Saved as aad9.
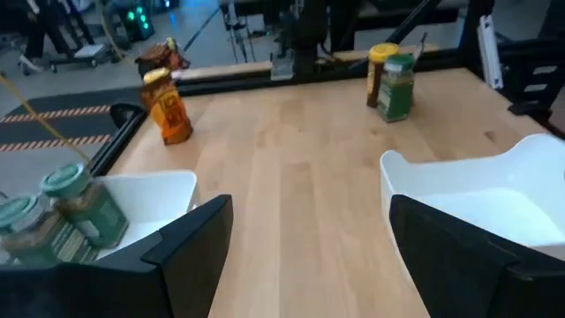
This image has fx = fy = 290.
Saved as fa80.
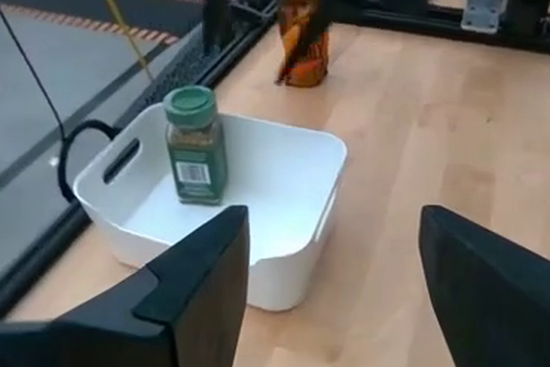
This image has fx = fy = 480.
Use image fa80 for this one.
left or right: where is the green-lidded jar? Left
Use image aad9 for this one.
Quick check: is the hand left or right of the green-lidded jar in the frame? Right
